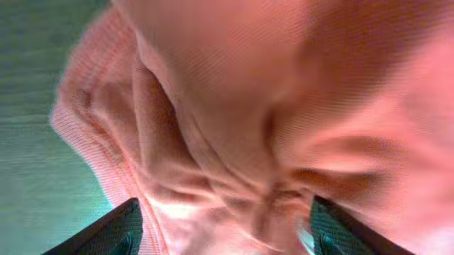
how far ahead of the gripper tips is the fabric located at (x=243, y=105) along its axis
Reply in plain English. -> Ignoring sideways offset, the fabric located at (x=243, y=105) is ahead of the fingertips along the gripper's axis by 2.4 cm.
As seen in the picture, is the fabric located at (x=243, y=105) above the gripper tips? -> Yep.
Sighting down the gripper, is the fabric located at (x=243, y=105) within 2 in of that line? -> Yep
